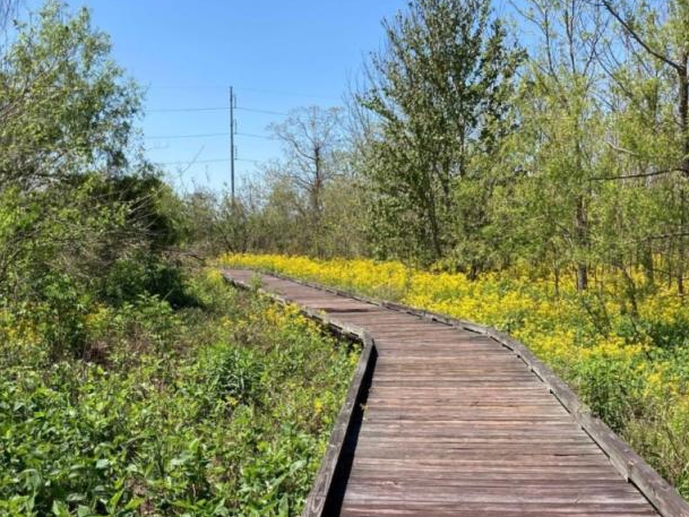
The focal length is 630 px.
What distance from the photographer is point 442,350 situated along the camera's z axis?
829 centimetres

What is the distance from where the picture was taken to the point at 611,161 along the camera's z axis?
10658mm

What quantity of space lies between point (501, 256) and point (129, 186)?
9.12m

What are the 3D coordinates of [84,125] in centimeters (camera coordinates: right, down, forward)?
(-559, -287, 1328)

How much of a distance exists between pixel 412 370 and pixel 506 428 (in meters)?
2.09

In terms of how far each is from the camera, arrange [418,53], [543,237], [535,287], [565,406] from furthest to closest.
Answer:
[418,53]
[535,287]
[543,237]
[565,406]

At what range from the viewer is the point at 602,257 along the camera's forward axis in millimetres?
10136

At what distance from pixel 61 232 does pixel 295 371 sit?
3.29 m

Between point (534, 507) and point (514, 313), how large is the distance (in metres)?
7.91

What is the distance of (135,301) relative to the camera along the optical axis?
39.8ft

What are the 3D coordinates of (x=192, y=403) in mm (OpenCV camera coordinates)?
(-1539, 1468, 6326)

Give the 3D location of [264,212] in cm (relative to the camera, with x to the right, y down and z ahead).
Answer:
(-487, -281, 3781)

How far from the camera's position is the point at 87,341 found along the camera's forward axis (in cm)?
870

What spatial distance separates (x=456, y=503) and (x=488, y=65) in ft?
53.2

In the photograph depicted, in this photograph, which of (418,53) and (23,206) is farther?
(418,53)

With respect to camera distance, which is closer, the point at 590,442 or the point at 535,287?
the point at 590,442

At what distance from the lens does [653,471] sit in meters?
3.99

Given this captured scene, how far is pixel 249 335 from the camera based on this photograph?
33.3ft

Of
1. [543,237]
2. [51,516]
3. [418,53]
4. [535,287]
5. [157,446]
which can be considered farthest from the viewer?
[418,53]

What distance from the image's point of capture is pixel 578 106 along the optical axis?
1111cm

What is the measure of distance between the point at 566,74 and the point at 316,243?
21005 mm

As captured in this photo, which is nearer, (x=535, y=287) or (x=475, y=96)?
(x=535, y=287)

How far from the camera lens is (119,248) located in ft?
38.2
